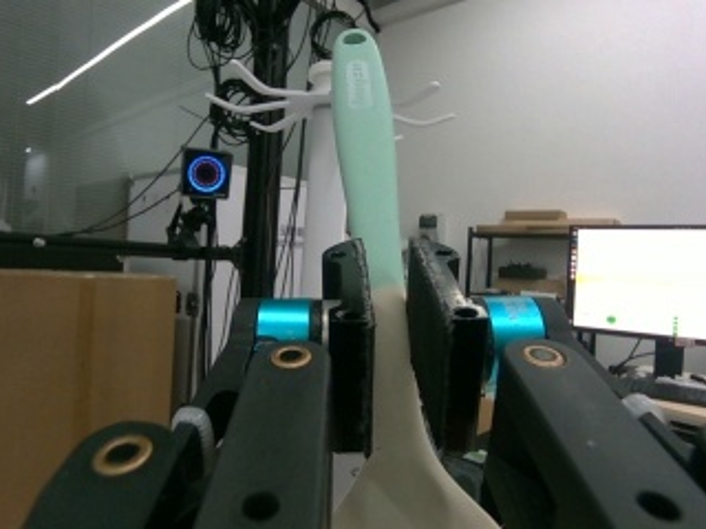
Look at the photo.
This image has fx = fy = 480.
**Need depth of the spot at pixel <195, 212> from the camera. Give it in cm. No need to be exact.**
132 centimeters

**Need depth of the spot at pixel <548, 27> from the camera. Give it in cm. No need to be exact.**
321 centimeters

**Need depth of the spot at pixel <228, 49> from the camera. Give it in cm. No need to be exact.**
144 centimeters

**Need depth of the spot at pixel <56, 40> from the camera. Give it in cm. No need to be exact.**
251 centimeters

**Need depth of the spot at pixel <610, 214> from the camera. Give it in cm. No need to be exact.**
286 centimeters

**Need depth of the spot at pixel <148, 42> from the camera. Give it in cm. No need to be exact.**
283 centimeters

